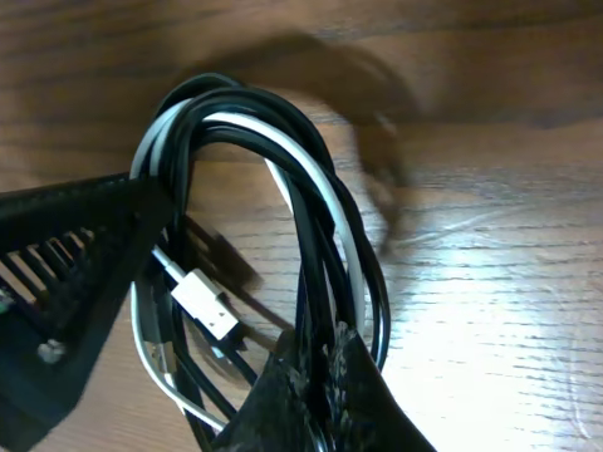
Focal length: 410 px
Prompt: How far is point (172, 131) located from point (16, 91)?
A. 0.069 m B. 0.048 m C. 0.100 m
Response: C.

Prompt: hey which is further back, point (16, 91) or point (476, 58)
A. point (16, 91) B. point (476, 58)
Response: A.

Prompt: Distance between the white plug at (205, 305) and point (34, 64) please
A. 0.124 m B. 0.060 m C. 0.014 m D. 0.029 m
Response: A.

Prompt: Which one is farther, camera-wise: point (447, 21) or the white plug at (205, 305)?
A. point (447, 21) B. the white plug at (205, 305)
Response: B.

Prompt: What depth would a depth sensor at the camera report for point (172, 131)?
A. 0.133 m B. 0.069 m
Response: A.

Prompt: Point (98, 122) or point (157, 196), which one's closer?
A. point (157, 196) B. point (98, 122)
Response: A.

